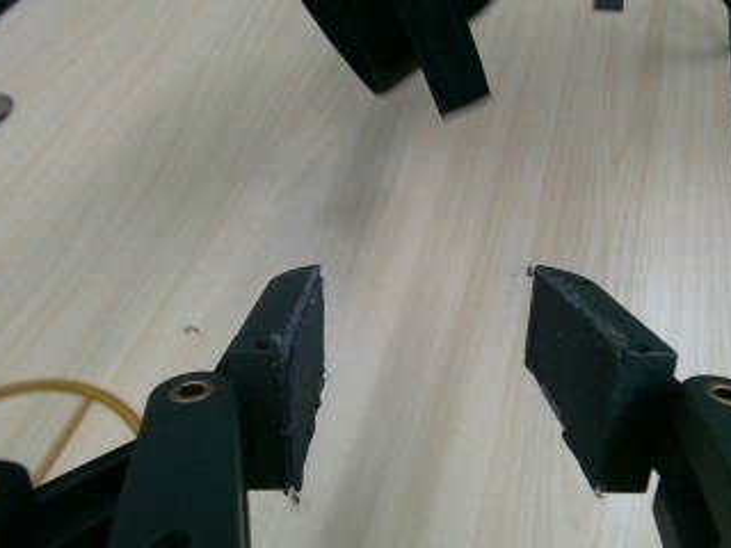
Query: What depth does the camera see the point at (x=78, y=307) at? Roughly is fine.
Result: 276 millimetres
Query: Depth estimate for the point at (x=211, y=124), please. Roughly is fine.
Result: 346 millimetres
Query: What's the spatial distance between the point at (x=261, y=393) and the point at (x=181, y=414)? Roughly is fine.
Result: 13 millimetres
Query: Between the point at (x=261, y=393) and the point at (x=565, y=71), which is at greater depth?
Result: the point at (x=565, y=71)
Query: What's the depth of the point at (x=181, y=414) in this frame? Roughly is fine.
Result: 65 millimetres
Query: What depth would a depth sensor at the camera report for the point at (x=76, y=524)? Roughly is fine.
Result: 63 millimetres
